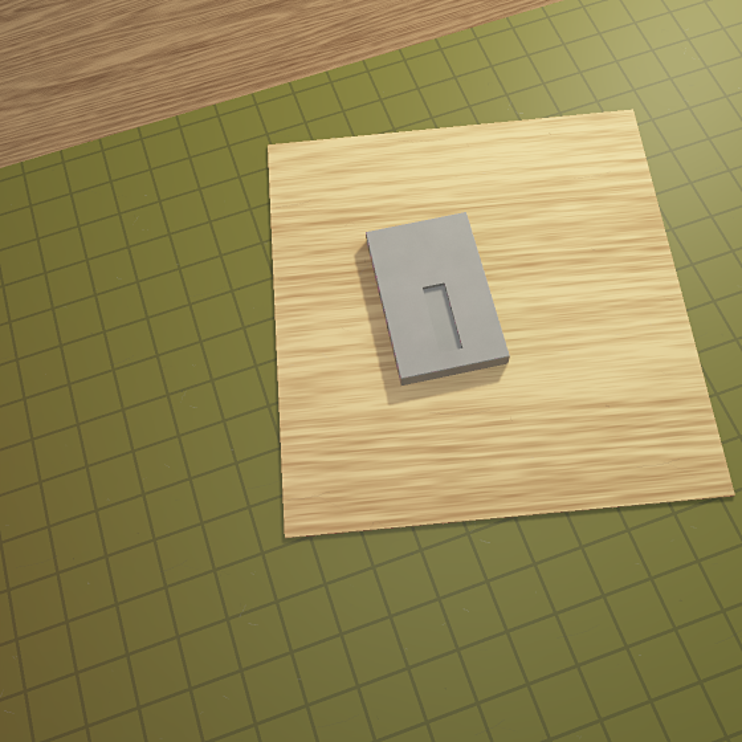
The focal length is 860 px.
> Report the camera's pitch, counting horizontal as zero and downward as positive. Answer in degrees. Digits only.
66
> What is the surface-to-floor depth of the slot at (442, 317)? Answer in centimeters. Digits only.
0.4
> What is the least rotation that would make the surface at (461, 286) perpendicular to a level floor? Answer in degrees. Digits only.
90
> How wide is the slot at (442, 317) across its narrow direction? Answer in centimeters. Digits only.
1.7
